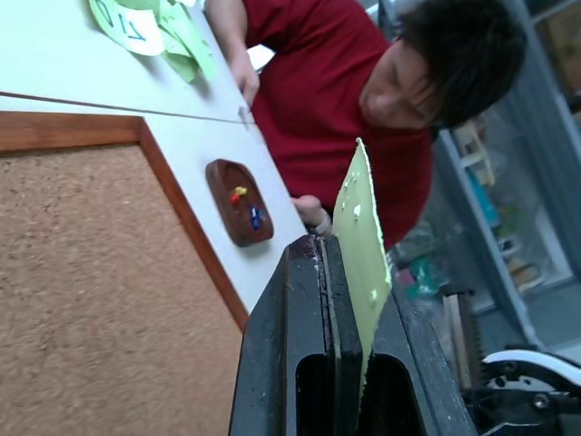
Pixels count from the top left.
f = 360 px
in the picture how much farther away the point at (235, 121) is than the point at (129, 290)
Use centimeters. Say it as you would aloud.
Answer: forty-two centimetres
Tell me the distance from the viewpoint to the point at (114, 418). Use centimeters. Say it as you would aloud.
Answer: fourteen centimetres
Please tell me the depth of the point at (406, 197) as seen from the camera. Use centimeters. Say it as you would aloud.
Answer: eighty-three centimetres
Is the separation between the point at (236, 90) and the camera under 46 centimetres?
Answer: no
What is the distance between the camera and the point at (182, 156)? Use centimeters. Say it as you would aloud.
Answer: thirty-two centimetres
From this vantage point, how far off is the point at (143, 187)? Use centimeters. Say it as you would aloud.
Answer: twenty-two centimetres
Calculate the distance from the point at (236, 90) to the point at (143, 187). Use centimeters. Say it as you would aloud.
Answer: fifty-four centimetres
